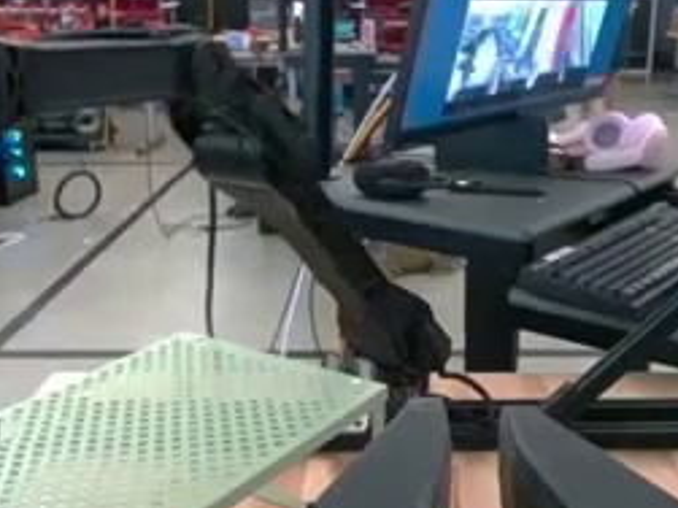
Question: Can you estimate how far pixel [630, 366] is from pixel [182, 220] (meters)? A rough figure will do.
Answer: 2.96

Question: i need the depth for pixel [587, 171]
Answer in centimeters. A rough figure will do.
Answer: 100

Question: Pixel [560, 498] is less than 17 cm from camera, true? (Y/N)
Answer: Y

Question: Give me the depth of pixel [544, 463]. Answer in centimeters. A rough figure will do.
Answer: 9

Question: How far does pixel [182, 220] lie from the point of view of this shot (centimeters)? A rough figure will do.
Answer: 351

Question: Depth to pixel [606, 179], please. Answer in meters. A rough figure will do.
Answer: 0.96

